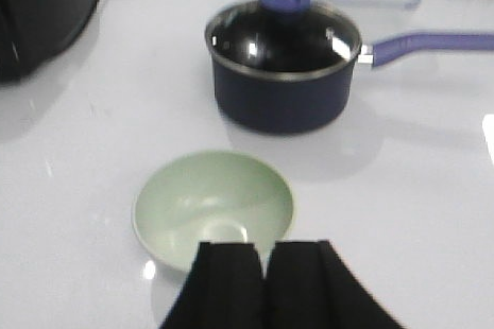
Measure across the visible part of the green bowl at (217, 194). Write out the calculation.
Actual size ~ 13.5 cm
Edge pixels: (134, 223), (290, 191)
Apparent size = sqrt((290 - 134)**2 + (223 - 191)**2) = 159 px
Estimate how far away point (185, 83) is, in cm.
65.5
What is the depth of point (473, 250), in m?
0.476
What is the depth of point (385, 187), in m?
0.532
